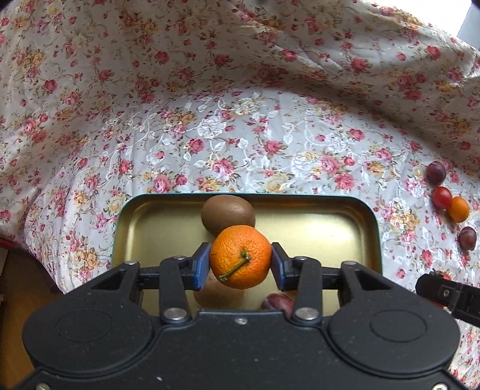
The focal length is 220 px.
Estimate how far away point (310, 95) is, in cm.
34.0
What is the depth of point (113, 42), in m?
0.281
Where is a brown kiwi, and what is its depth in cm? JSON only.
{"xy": [228, 214], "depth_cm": 22.6}
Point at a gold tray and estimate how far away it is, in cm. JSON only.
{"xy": [315, 234], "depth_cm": 25.7}
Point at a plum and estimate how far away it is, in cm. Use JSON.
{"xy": [277, 302], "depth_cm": 20.7}
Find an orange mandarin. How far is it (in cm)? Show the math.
Position in the image: (237, 252)
Edge pixels: (235, 289), (245, 225)
Size in pixels = √((245 − 235)² + (289 − 225)²) = 65 px
Real size ≈ 4.1 cm
Depth = focal length × real size / size in pixels = 220 × 4.1 / 65 = 13.9 cm
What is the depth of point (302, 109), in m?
0.329
